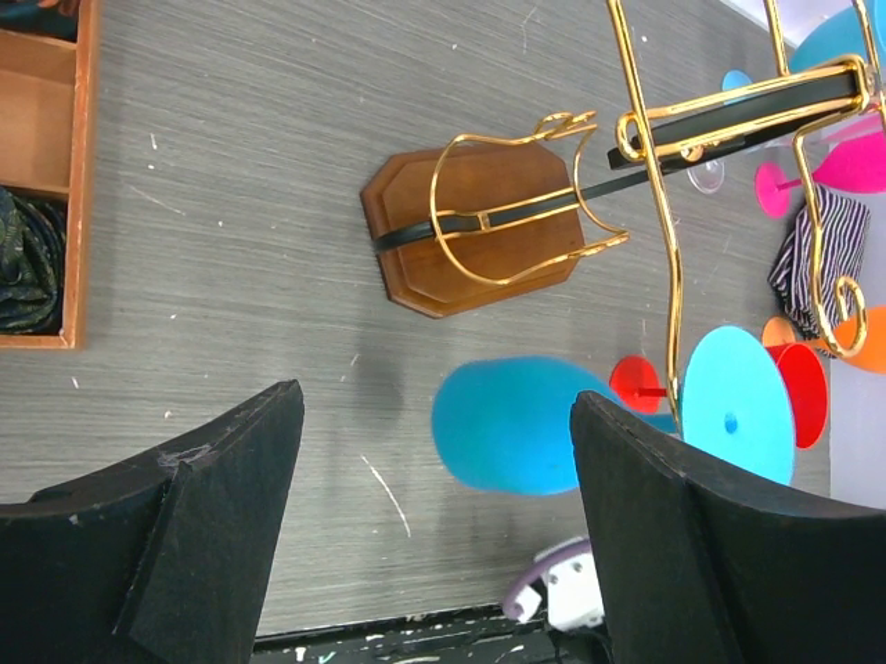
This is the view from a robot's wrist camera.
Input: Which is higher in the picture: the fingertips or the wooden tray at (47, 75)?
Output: the wooden tray at (47, 75)
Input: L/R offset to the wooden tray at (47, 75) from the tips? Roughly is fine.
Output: 241 millimetres to the left
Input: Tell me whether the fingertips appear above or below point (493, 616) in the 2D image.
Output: above
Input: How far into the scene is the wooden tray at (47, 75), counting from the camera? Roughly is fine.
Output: ~328 millimetres
